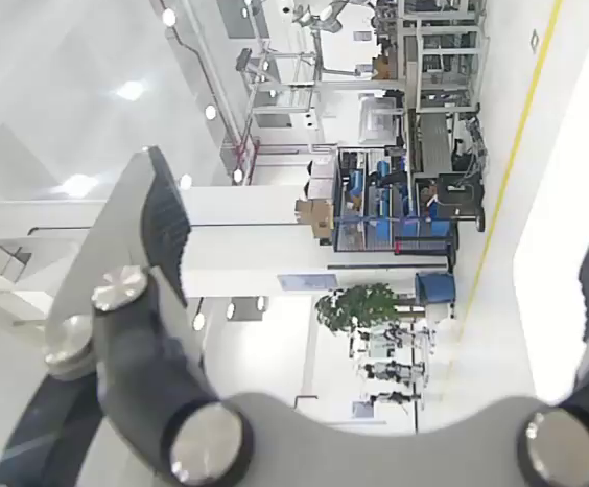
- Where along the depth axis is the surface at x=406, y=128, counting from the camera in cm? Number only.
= 428
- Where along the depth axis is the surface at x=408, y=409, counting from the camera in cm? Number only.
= 710
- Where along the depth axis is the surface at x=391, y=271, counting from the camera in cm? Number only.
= 558
